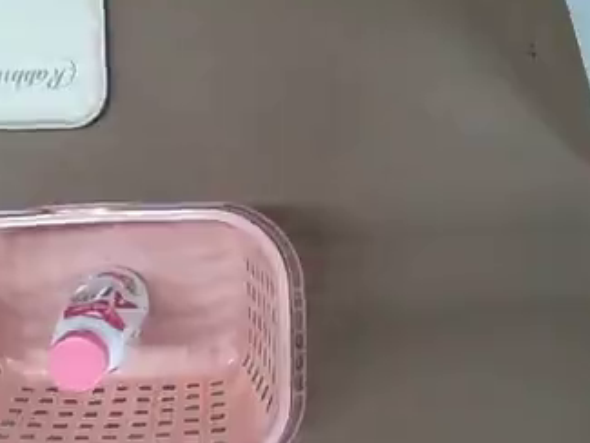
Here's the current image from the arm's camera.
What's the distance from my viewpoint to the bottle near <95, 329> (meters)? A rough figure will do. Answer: 0.45 m
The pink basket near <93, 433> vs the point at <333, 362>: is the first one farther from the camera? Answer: no
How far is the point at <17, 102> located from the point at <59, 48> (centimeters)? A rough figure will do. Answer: 6 cm
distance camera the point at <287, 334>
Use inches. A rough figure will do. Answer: 19 in
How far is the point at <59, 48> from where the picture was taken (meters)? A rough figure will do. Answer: 0.62 m
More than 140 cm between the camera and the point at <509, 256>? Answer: no
